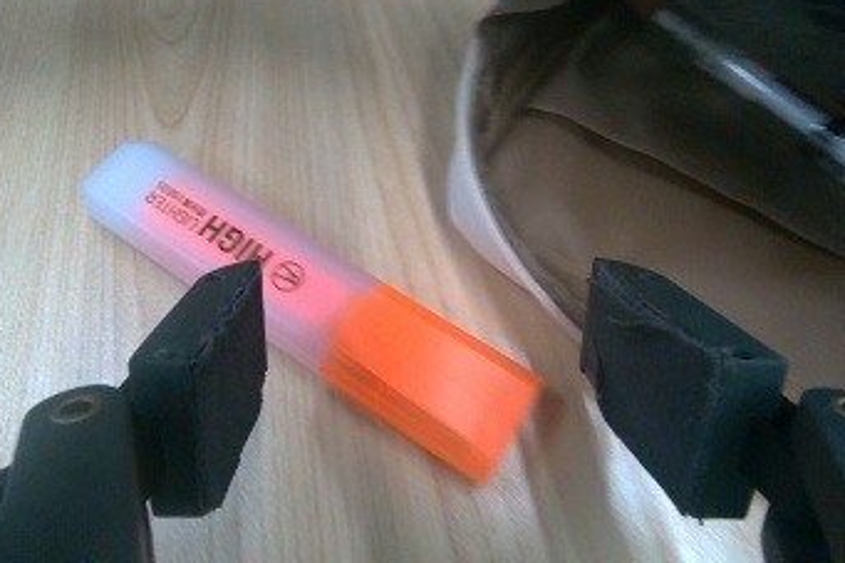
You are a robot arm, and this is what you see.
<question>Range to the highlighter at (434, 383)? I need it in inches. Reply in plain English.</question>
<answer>From the viewpoint of this photo, the highlighter at (434, 383) is 4.2 in away.</answer>
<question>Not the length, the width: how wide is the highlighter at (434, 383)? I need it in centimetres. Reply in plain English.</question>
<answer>The highlighter at (434, 383) is approximately 2.3 cm in width.</answer>
